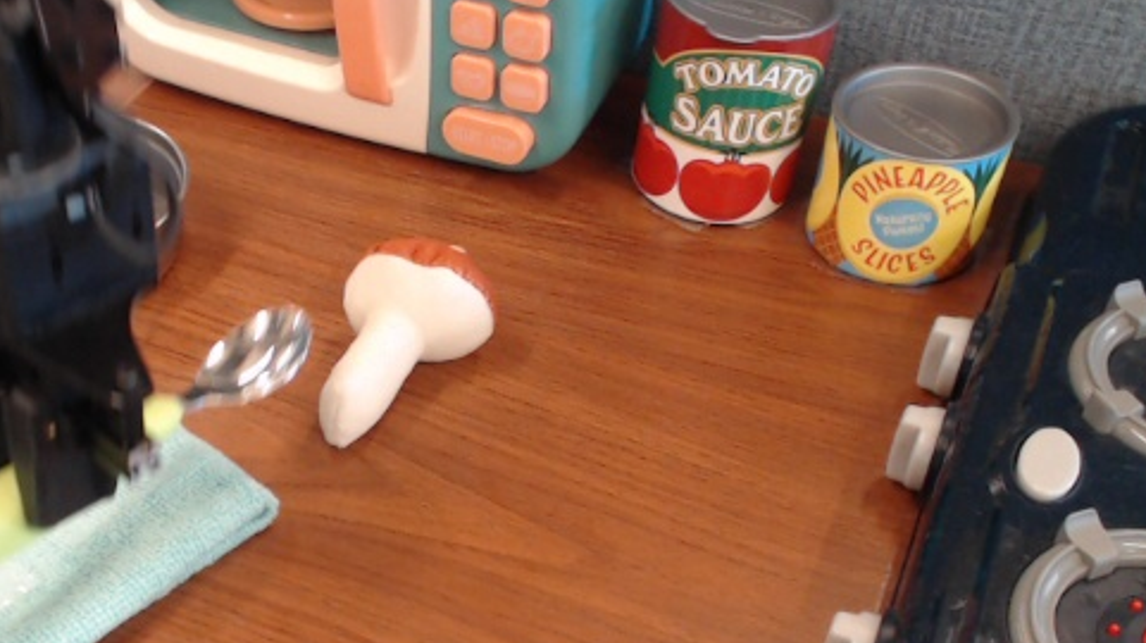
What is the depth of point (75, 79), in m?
0.331
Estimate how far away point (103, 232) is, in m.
0.365
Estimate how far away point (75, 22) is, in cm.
32.6
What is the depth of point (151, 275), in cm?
38.4
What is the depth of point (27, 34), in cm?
32.0
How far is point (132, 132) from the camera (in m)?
0.361
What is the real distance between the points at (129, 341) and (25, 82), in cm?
6.9
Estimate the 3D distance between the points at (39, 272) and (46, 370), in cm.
2.7
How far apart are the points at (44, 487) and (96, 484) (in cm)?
2.5
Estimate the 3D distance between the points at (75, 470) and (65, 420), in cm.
2.9
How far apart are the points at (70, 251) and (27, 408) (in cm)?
4.1
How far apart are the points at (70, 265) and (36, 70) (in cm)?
5.2
